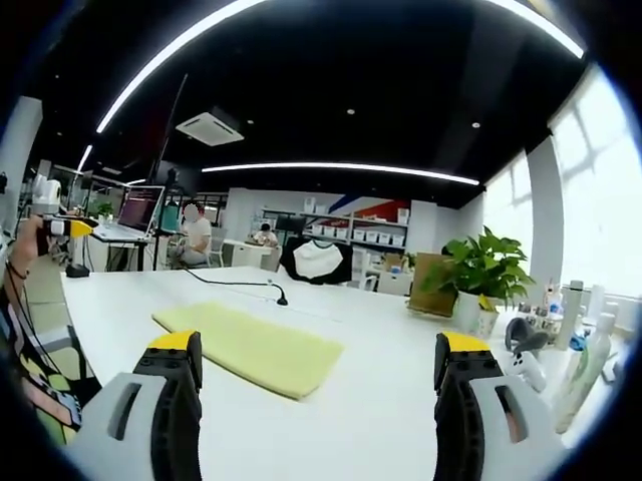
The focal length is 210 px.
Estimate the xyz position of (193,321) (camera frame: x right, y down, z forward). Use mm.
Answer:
(-271, 175, 375)

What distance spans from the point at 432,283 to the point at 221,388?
702mm

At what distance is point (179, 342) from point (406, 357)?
0.448m

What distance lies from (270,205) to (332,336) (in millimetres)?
5549

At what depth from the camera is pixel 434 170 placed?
3.479 meters

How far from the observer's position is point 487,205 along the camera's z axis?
3.133 m

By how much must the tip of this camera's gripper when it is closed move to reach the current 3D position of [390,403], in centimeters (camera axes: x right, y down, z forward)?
(9.3, 18.3, 9.9)

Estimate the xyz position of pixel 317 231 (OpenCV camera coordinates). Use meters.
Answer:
(-0.036, -0.209, 5.504)

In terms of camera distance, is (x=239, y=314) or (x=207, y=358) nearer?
(x=207, y=358)

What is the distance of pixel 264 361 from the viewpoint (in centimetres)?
30.5

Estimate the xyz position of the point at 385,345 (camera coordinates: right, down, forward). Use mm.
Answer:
(160, 253, 446)

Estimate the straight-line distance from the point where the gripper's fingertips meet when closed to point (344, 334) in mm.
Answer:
421

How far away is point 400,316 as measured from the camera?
0.715 m

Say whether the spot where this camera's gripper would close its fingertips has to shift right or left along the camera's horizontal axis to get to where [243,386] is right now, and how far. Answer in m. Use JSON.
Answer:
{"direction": "left", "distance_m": 0.117}

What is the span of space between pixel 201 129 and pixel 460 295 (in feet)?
12.443

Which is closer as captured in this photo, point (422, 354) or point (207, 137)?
point (422, 354)

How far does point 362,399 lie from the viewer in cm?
23.8

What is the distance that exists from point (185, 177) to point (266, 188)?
3.967m

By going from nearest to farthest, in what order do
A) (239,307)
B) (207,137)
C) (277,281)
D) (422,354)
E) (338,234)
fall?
(422,354), (239,307), (277,281), (207,137), (338,234)

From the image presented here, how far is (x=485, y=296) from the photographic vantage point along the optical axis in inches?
20.12

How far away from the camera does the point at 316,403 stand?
0.731 feet

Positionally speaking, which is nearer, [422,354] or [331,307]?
[422,354]

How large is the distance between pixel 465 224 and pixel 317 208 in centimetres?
383.2

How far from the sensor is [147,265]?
1716 millimetres

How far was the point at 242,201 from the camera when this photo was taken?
231.54 inches

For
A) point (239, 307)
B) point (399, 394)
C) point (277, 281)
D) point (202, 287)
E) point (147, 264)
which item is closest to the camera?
point (399, 394)

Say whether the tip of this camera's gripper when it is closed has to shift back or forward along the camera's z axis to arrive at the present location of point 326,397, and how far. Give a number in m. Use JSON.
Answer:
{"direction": "forward", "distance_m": 0.111}
